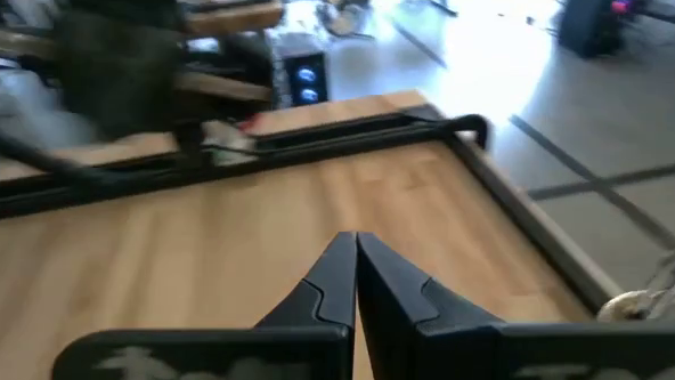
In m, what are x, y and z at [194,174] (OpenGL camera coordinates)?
(-0.203, 0.023, -0.519)

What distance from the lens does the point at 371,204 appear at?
464 millimetres

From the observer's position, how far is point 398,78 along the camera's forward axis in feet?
9.208

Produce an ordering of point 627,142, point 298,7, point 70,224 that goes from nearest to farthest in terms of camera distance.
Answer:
1. point 70,224
2. point 627,142
3. point 298,7

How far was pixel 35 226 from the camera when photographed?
47.5 centimetres

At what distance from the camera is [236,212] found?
1.543ft

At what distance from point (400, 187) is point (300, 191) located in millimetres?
132

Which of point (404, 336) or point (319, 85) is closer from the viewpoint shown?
point (404, 336)

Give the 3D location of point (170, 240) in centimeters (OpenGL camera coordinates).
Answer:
(-20.0, -6.0, -43.9)

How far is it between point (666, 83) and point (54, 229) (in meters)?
3.234

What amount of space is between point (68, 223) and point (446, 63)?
9.630ft

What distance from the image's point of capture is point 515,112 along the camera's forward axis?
2.285 metres

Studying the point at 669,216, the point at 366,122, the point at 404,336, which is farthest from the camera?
the point at 669,216

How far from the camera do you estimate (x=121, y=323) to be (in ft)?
1.160

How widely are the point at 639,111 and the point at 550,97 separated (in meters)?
0.467

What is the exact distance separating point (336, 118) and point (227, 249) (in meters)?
0.311

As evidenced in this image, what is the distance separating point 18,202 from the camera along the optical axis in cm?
49.5

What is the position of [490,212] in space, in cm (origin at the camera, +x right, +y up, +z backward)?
(17.8, -2.6, -43.8)

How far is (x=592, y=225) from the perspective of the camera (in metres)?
1.536

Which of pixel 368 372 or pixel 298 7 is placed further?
pixel 298 7

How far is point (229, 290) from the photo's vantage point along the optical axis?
0.378 m

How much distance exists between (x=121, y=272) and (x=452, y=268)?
358 mm
